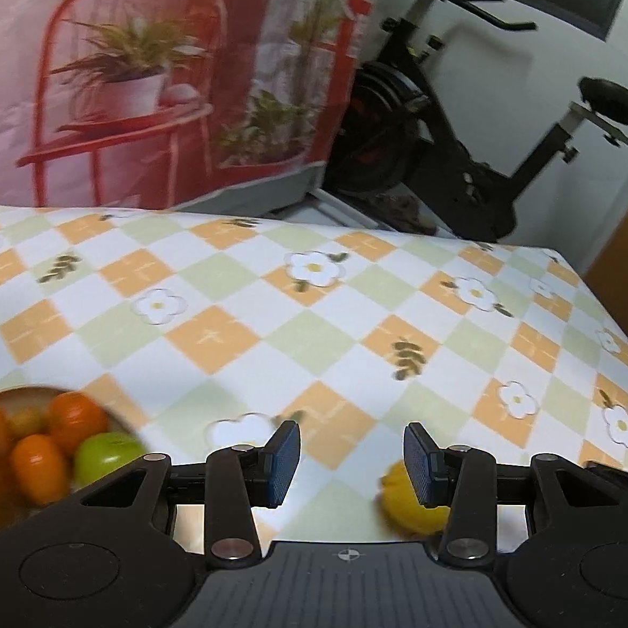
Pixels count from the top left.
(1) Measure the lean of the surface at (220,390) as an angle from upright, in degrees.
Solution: 90°
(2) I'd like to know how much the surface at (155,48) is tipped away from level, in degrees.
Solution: 90°
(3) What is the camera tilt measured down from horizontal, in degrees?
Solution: 43°
